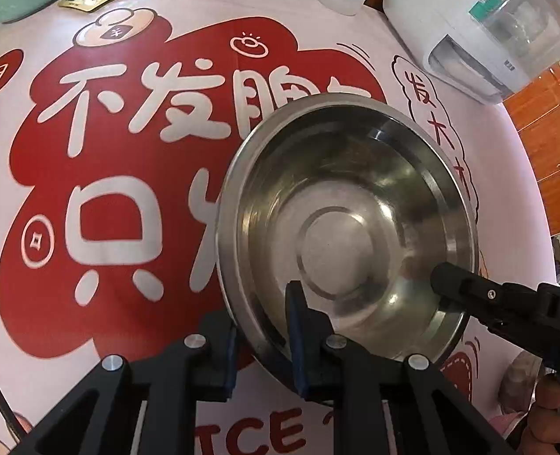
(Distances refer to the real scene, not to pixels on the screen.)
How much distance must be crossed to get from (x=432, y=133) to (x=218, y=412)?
30.2 cm

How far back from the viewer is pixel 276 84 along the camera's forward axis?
7.34 inches

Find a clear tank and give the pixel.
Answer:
(481, 7)

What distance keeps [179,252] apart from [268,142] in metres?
0.07

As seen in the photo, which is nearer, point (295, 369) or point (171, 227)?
point (295, 369)

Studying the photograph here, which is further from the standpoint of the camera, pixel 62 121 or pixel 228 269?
pixel 62 121

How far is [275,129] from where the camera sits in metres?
0.11

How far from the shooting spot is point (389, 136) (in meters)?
0.14

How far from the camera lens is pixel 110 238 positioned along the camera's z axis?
0.12 metres

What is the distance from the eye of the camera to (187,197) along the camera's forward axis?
0.14 m

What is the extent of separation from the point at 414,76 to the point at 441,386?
13.24 inches

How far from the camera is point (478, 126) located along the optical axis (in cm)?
30.6

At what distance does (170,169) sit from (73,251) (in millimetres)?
73

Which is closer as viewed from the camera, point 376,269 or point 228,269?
point 228,269

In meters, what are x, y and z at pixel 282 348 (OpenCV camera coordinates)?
(0.002, 0.045, 0.093)

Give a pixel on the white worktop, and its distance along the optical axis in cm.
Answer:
(217,20), 19.0 cm

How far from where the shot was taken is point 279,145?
4.77 inches

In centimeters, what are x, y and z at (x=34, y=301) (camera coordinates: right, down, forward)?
(-13.1, 4.1, 9.7)

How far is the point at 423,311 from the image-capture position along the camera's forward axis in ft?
0.46
